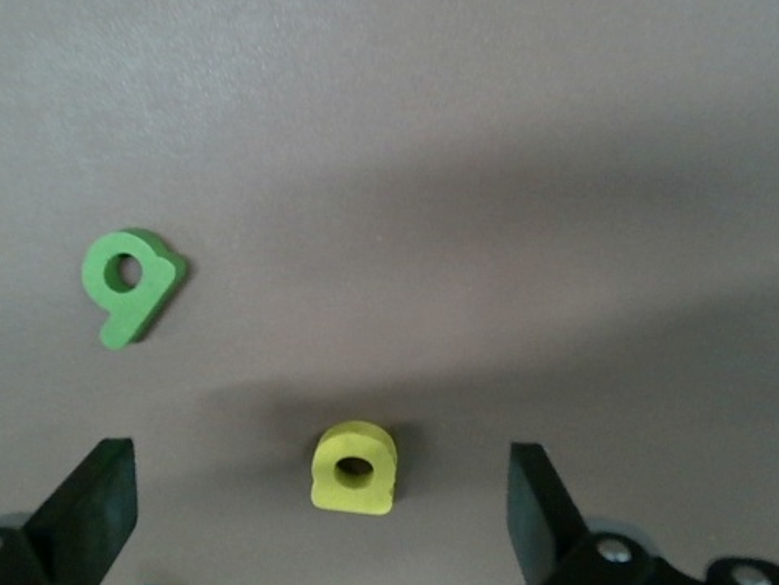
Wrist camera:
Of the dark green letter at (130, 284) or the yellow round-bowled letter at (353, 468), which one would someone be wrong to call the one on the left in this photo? the yellow round-bowled letter
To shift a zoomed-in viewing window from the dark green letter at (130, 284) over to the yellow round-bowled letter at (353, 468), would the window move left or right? right
